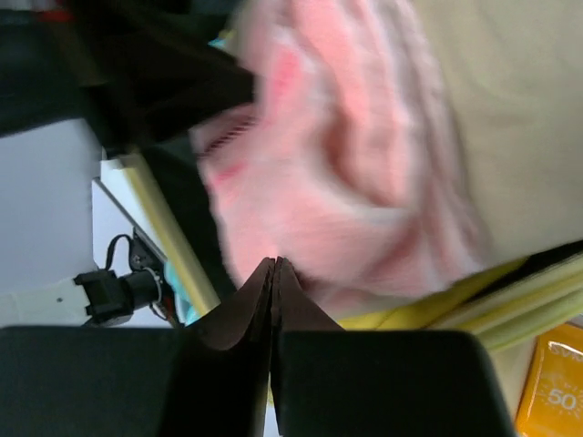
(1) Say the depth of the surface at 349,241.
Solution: 14.5 cm
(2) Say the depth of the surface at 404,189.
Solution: 13.7 cm
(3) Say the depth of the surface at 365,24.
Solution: 14.2 cm
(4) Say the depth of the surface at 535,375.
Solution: 23.8 cm
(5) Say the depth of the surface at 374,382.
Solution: 3.1 cm
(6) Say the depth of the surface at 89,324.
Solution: 51.0 cm
